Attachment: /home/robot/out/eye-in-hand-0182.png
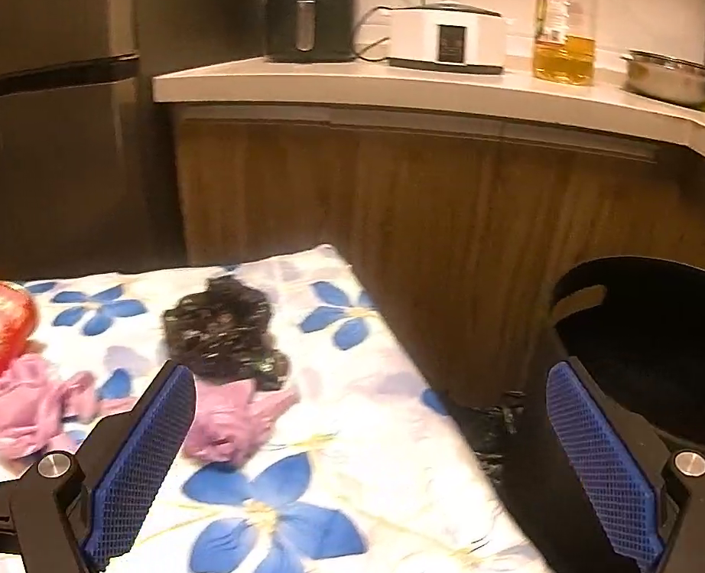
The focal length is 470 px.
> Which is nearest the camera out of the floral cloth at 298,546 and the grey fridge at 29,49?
floral cloth
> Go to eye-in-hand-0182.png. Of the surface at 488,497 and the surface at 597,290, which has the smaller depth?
surface at 488,497
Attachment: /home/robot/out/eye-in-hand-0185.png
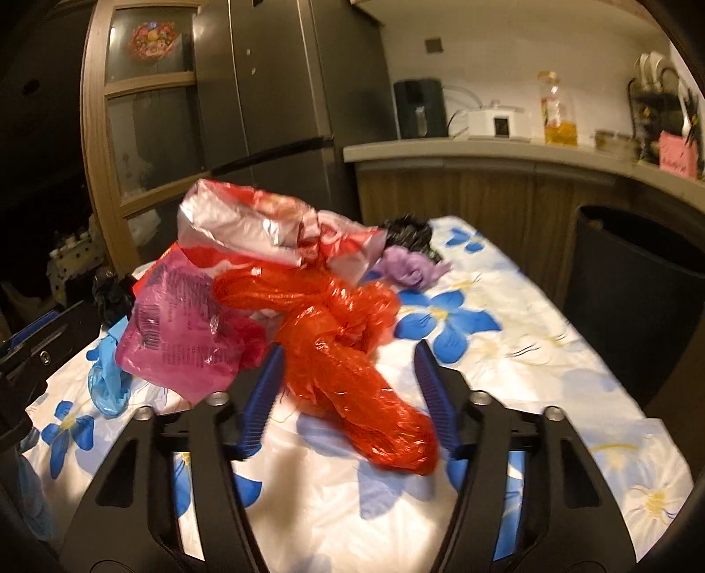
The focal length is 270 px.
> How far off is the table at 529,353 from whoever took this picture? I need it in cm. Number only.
16.4
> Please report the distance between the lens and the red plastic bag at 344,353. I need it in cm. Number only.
12.6
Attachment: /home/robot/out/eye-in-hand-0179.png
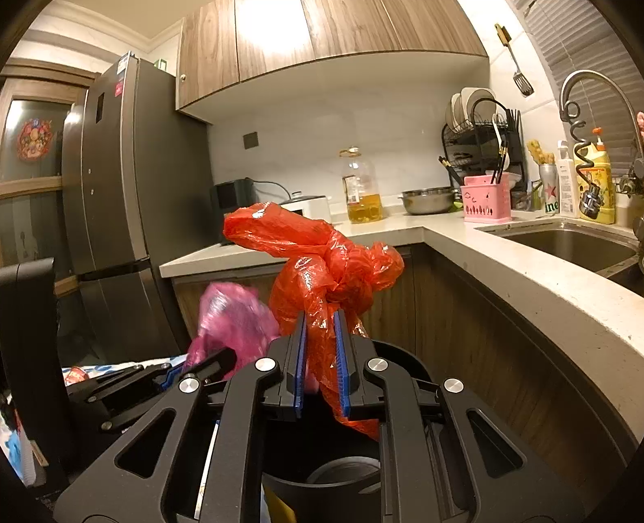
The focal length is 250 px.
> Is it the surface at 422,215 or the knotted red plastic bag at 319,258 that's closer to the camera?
knotted red plastic bag at 319,258
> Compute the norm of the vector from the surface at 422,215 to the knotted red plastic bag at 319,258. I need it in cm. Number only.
95.7
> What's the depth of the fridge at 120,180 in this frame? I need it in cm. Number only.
66.0
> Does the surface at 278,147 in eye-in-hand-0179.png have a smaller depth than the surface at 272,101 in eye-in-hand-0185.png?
Nope
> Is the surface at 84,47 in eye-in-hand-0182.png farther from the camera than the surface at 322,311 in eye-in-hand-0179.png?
Yep
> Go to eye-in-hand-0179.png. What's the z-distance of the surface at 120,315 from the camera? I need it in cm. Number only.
81.5
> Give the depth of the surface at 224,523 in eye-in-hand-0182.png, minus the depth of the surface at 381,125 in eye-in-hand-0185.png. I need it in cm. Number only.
-87.2
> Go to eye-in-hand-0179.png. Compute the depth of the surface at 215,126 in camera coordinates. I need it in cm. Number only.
124.1
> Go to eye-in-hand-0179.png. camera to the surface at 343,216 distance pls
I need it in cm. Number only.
123.0
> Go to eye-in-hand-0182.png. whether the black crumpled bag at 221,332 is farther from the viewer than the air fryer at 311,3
Nope
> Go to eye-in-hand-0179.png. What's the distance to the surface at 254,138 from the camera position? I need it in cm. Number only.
124.0
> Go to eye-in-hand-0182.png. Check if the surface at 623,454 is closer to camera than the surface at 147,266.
Yep
